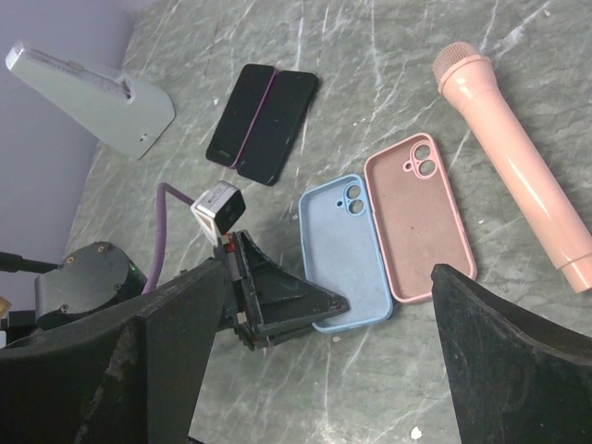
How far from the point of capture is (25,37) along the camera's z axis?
753 mm

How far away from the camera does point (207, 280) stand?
0.138 meters

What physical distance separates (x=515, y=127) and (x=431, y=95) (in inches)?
4.40

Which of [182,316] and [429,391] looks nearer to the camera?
[182,316]

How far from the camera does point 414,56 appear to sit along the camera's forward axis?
0.412 metres

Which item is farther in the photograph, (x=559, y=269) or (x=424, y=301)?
(x=424, y=301)

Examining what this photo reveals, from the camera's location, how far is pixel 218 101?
603 millimetres

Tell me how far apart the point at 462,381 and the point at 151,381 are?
80 millimetres

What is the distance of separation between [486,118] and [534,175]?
0.206 ft

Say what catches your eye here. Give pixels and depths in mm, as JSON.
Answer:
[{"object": "smooth pink microphone", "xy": [515, 166], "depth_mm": 289}]

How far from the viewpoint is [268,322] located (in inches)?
13.64

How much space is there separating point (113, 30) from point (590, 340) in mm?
999

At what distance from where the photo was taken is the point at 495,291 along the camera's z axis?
0.305 meters

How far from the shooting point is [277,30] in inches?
22.27

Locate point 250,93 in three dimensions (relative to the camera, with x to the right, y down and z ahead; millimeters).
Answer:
(-60, -172, 548)

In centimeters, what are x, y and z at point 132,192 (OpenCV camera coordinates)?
(-26.0, -4.7, 67.6)

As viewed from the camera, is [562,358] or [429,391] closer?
[562,358]

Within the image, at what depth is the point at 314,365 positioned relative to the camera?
15.25 inches
